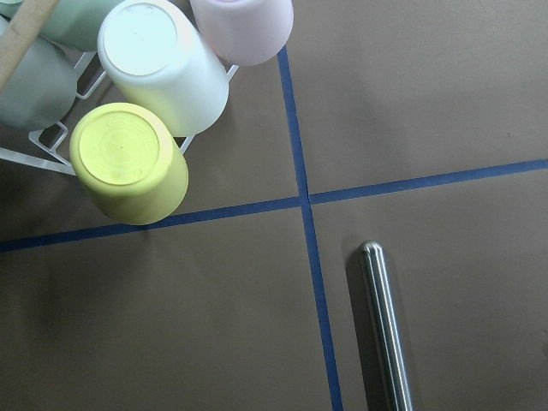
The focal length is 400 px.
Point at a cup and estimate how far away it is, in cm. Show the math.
Location: (126, 157)
Opposite edges: (86, 191), (170, 135)
Span in pixels = √((170 − 86)² + (191 − 135)²) = 101 px
Physical span ≈ 5.8 cm
Distance from the camera = focal length × physical span / span in pixels = 400 × 5.8 / 101 = 23.0 cm
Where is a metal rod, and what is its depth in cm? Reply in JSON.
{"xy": [373, 253], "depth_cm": 36.2}
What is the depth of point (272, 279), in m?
0.379
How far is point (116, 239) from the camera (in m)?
0.381
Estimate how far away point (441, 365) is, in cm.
37.3
